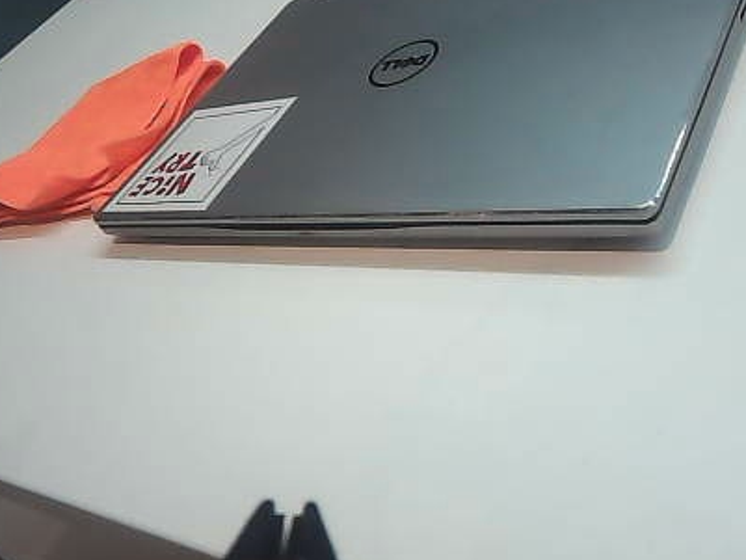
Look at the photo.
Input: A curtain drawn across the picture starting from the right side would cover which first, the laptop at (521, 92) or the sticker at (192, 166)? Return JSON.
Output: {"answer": "the laptop"}
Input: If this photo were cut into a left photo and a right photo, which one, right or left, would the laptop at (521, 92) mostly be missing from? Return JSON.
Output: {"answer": "left"}
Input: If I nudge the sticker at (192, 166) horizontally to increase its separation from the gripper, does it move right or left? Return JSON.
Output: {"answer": "left"}
